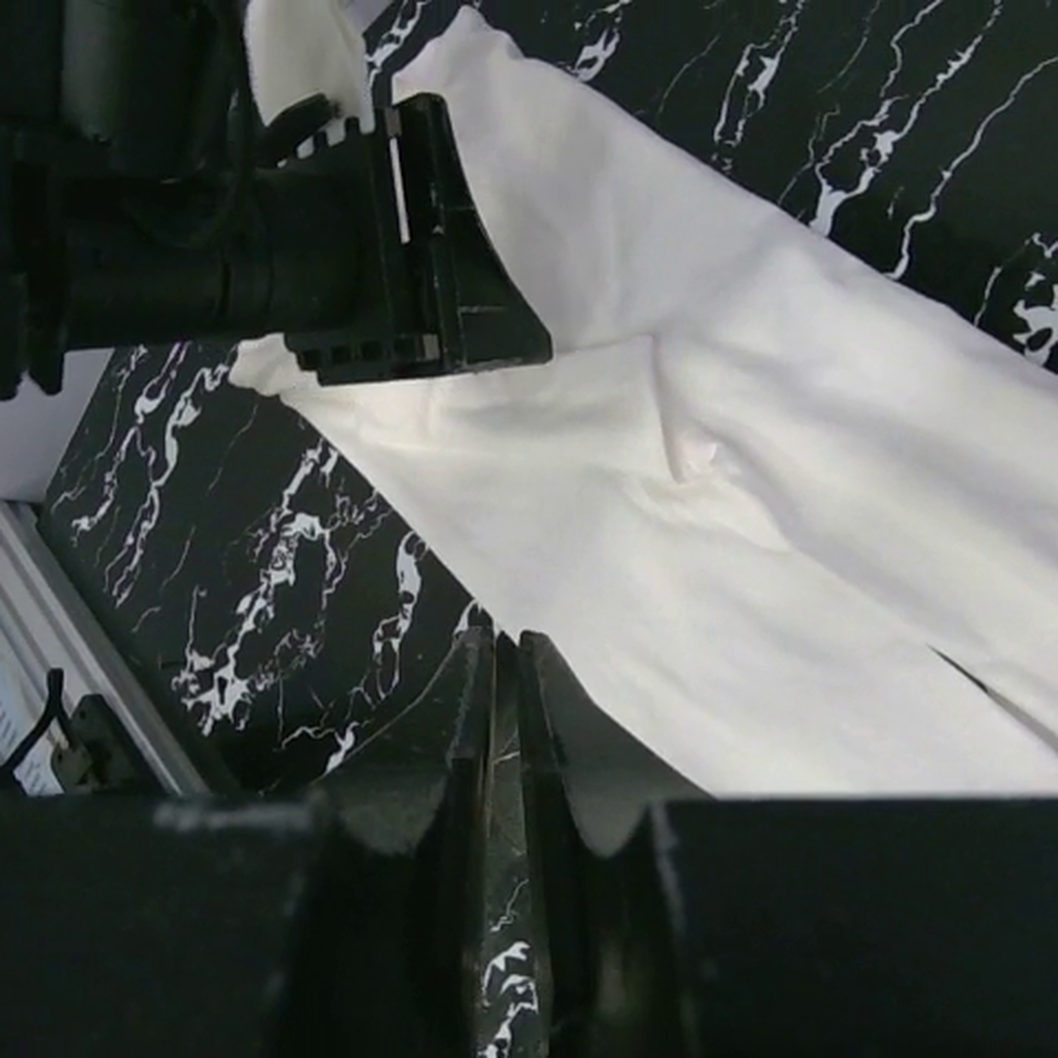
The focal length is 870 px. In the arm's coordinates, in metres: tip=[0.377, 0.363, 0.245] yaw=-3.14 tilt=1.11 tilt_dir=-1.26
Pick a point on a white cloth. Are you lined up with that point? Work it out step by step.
White cloth: at (776, 483)
Spot straight below the gripper: (814, 661)
Offset right in the image ~ -0.010 m
Offset up in the image ~ 0.072 m
Image right, in the arm's axes = (cos(yaw), sin(yaw)) = (cos(-3.14), sin(-3.14)) = (-1.000, -0.002)
Image up, in the arm's axes = (-sin(yaw), cos(yaw)) = (0.002, -1.000)
Move = offset right * image right + offset up * image up = -0.010 * (-1.000, -0.002) + 0.072 * (0.002, -1.000) = (0.010, -0.072) m
New position = tip + move = (0.377, 0.363) + (0.010, -0.072) = (0.387, 0.291) m
Length of the move = sqrt(0.010**2 + (-0.072)**2) = 0.073 m
Lined up (within 0.02 m)? 0.073 >= 0.02, so no
